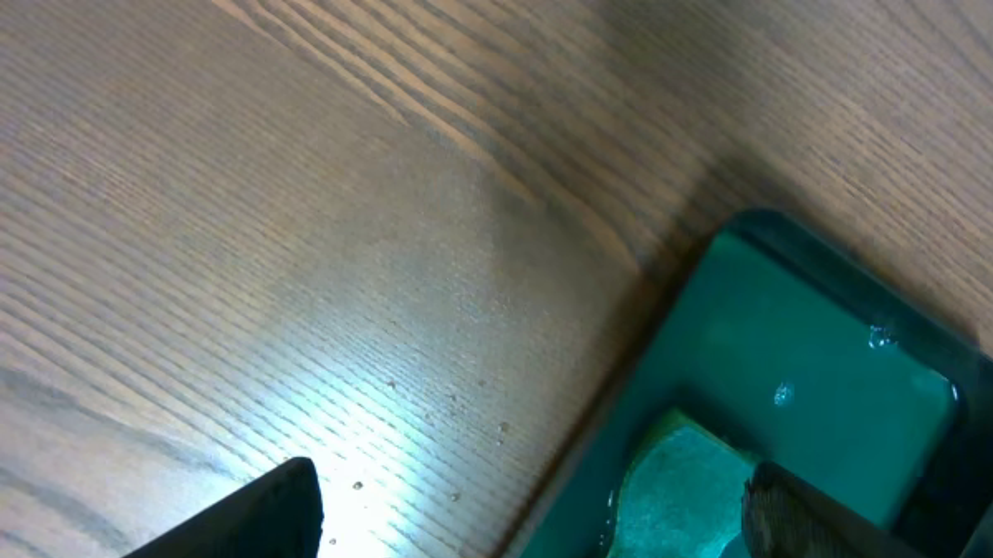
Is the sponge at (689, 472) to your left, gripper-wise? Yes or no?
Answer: No.
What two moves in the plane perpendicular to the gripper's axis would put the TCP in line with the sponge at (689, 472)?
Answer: Right by 7.3 cm / down by 11.0 cm.
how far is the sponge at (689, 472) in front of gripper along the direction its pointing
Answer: 11.8 cm.
